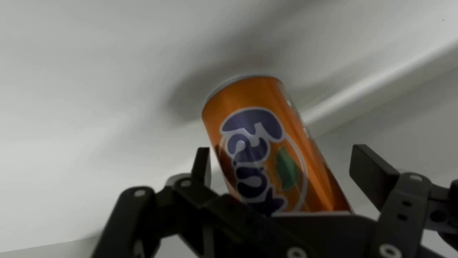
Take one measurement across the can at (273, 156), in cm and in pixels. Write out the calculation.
Physical size ≈ 5.5 cm
Endpoints: (226, 183), (310, 136)
Apparent size = sqrt((310 - 226)^2 + (183 - 136)^2) = 96 px
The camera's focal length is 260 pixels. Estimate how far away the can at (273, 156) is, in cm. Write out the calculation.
Depth = focal length * physical size / apparent size = 260 * 5.5 / 96 = 14.9 cm
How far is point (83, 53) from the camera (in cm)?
10.1
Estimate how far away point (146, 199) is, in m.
0.103
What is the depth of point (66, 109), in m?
0.125
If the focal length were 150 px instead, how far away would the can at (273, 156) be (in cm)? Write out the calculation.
Depth = focal length * physical size / apparent size = 150 * 5.5 / 96 = 8.6 cm
